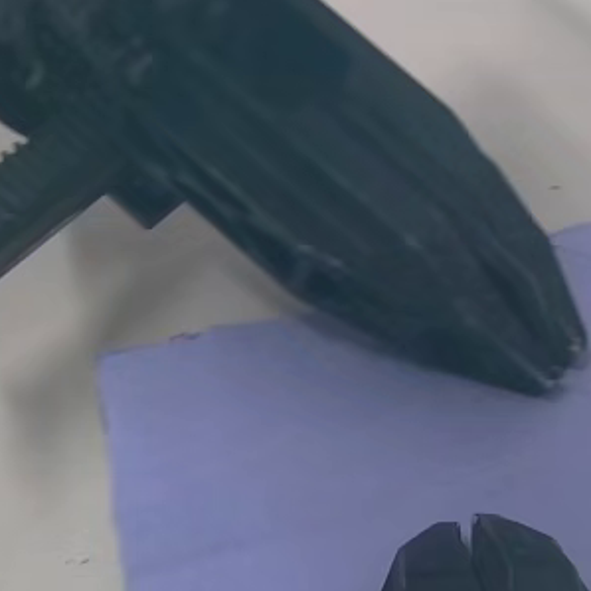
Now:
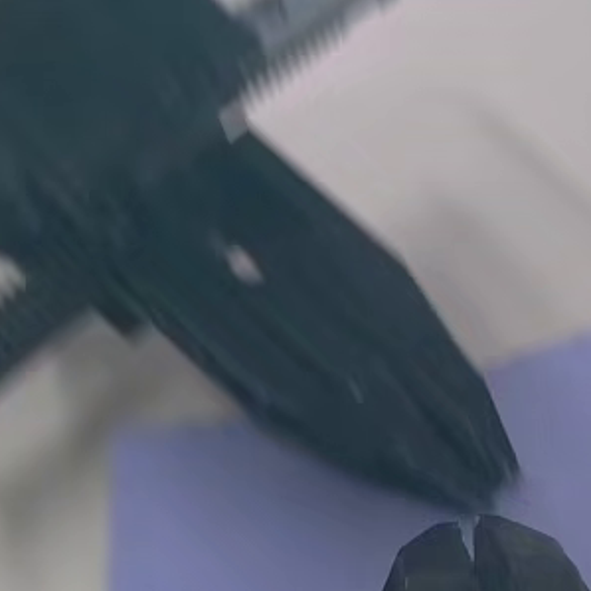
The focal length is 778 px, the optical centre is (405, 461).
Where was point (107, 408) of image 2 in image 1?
[128, 302]
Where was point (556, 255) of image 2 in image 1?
out of view
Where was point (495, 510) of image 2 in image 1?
[556, 390]
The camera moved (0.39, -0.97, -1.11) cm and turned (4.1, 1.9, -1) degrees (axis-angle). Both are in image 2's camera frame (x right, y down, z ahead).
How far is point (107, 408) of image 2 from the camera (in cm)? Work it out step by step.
Match in image 1: (128, 302)
Lens distortion: small
Corrected for the turn = (128, 302) rotated by (-4.1, -1.9, 1) degrees = (105, 353)
Parallax in y = 353 - 408 = -55 px
Pixels from centre = 353 - 461 = -108 px
Depth = (focal length * move down - pixels from centre * move ahead) / parallax = (778 * (-0.97) - (-108) * (-1.11)) / (-55) = (-754.66 - 119.88) / (-55) = -874.54 / (-55) = 15.9 cm
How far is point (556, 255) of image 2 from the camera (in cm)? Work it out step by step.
Match in image 1: out of view, so can't triangulate
Depth by eye: about 16.4 cm
